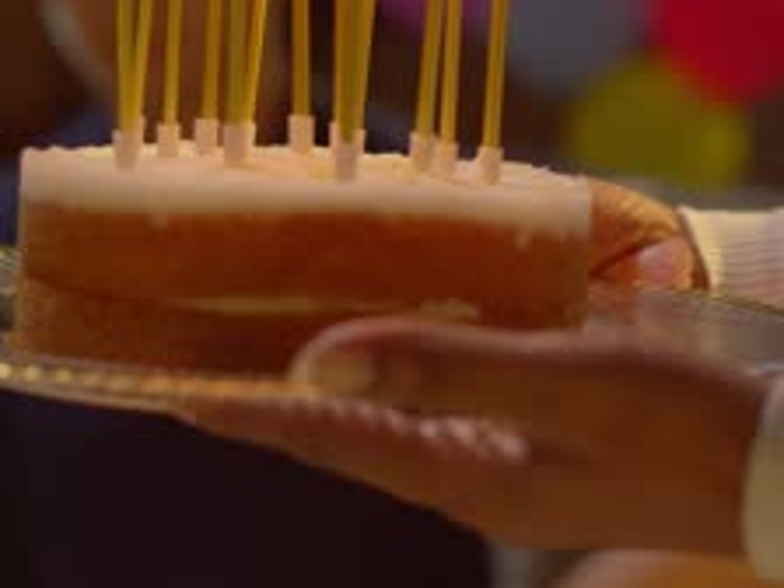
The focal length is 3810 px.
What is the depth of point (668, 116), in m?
4.475
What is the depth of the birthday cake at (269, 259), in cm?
129.3
